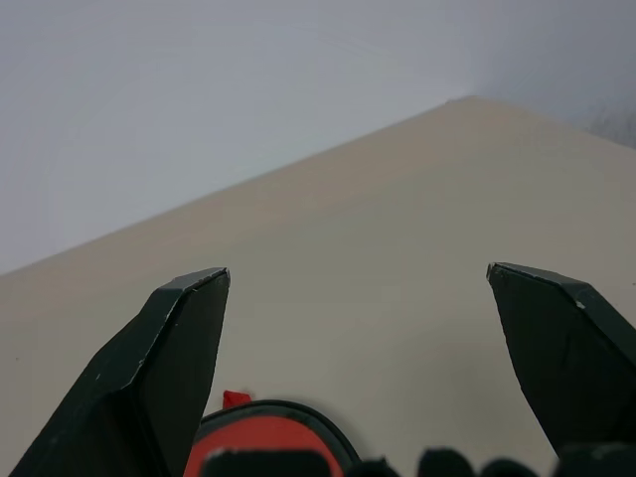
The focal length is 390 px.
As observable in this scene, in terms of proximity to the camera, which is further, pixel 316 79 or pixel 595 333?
pixel 316 79

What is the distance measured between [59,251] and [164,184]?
0.192m

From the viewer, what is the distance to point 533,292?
82mm

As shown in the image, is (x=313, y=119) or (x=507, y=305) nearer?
(x=507, y=305)

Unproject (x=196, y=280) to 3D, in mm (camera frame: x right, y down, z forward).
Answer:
(-25, 9, 84)

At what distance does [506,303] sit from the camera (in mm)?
93

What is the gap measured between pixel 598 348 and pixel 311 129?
1.780 ft

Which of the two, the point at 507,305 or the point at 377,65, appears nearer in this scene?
the point at 507,305

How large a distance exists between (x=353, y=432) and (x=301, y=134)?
43.5 cm

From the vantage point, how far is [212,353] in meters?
0.089

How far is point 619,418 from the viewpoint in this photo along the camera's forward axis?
0.201 ft

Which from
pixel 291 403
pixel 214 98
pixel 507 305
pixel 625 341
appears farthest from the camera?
pixel 214 98

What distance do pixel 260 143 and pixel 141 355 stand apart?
0.532 meters

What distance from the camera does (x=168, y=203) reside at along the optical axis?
579 millimetres

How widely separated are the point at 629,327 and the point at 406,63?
569 mm

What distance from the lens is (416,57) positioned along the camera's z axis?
55.9cm

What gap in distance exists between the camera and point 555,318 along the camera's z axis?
7.5cm

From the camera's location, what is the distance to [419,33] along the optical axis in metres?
0.543

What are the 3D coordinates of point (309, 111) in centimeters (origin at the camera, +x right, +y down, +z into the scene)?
(-0.3, -18.3, 56.2)

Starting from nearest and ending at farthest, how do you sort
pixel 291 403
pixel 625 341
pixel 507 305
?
1. pixel 625 341
2. pixel 507 305
3. pixel 291 403

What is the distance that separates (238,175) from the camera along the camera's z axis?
0.582 meters

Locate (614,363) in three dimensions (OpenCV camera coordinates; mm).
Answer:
(48, 20, 61)
